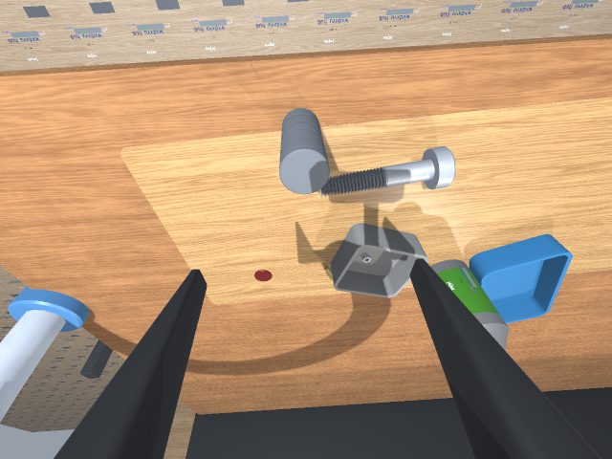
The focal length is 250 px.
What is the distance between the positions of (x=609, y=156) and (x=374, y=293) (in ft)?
0.929

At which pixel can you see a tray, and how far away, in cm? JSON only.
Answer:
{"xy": [381, 265], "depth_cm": 35.5}

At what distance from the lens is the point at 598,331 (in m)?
0.547

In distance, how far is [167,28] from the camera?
0.760 m

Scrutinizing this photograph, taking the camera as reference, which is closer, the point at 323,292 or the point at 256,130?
the point at 256,130

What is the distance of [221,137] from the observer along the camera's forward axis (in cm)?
22.7

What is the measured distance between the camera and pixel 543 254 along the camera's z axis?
316 mm

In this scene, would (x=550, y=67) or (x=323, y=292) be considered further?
(x=323, y=292)

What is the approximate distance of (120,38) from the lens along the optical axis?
772 millimetres

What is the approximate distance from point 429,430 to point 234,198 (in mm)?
959

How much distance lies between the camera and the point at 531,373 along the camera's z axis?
2.354ft

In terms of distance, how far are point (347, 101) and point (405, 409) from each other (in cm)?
98.0

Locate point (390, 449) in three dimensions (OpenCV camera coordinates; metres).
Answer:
(0.254, 0.662, 0.761)

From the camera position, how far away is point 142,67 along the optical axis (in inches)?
7.59

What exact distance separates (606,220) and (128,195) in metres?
0.569

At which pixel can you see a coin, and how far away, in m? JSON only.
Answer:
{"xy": [263, 275], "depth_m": 0.360}

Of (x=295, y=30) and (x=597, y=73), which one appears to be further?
(x=295, y=30)

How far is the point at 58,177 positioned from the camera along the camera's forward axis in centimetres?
24.7

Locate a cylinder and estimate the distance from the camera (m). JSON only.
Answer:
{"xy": [302, 153], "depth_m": 0.155}

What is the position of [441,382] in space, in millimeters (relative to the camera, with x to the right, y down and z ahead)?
(391, 441, 733)

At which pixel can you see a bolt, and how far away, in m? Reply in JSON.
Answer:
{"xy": [426, 169], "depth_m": 0.229}
